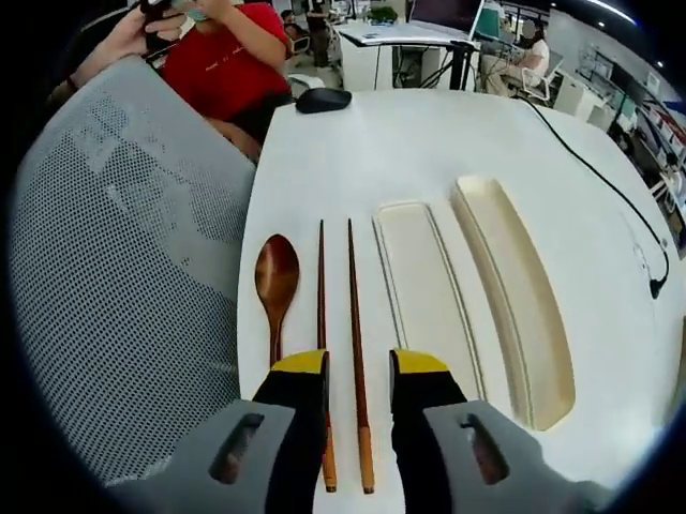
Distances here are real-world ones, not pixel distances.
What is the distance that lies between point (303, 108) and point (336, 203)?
24.0cm

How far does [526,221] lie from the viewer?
19.4cm

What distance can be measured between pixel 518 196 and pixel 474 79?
2.115 meters

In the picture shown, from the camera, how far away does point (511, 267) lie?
168 millimetres

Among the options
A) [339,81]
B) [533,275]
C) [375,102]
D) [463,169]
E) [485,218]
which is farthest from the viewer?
[339,81]

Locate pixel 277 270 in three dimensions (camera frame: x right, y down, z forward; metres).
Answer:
(-0.063, 0.016, 0.177)

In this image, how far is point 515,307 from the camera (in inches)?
5.92

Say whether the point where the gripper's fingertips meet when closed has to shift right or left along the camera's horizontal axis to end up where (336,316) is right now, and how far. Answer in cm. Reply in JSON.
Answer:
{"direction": "left", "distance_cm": 2.5}

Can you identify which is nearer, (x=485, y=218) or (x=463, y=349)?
(x=463, y=349)

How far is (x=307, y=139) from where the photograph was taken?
292mm

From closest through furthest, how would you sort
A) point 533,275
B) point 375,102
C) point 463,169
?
point 533,275 → point 463,169 → point 375,102

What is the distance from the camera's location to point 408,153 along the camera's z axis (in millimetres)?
256

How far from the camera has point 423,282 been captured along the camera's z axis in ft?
0.572

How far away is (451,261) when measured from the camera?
0.593 ft

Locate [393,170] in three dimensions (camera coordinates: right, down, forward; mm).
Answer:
(44, -90, 241)

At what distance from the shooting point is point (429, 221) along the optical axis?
0.663 ft

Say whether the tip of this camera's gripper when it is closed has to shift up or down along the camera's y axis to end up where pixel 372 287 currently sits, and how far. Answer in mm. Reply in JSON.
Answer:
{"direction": "up", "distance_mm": 27}

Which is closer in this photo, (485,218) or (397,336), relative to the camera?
(397,336)

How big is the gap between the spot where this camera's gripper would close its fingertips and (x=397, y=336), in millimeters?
35

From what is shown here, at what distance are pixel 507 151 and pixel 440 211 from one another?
7.29 inches

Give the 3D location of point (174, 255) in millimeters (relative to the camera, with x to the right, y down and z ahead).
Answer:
(-155, 4, 150)

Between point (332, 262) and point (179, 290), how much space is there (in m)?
0.138

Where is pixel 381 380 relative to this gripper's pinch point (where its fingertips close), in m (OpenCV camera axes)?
(0.008, 0.036, 0.013)

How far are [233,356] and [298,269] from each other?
0.361ft

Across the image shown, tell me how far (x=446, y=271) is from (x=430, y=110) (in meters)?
0.297

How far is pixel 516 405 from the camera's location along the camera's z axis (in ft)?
0.368

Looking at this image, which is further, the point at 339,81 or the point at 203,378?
the point at 339,81
